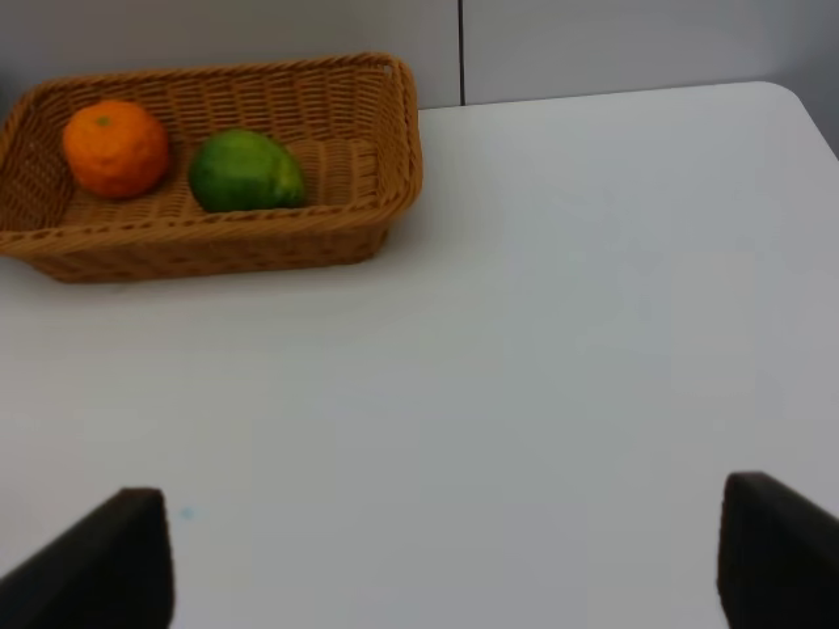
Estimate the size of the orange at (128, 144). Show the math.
Actual size: about 7.2 cm
Edges: (69, 167), (164, 131)
Apparent size = sqrt((164 - 69)^2 + (167 - 131)^2) = 102 px
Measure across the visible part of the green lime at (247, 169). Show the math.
Actual size: about 7.5 cm
Edges: (190, 173), (299, 166)
Apparent size = sqrt((299 - 190)^2 + (173 - 166)^2) = 109 px
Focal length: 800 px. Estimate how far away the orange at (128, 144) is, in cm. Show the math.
Distance = focal length * actual size / apparent size = 800 * 7.2 / 102 = 56.5 cm
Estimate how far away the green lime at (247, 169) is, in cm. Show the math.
Distance = focal length * actual size / apparent size = 800 * 7.5 / 109 = 55.0 cm
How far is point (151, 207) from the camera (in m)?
0.612
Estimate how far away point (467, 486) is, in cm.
43.1
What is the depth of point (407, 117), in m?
0.568
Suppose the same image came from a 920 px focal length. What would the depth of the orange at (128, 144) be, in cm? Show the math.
Distance = focal length * actual size / apparent size = 920 * 7.2 / 102 = 64.9 cm
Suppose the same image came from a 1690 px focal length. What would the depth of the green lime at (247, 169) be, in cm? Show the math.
Distance = focal length * actual size / apparent size = 1690 * 7.5 / 109 = 116.3 cm
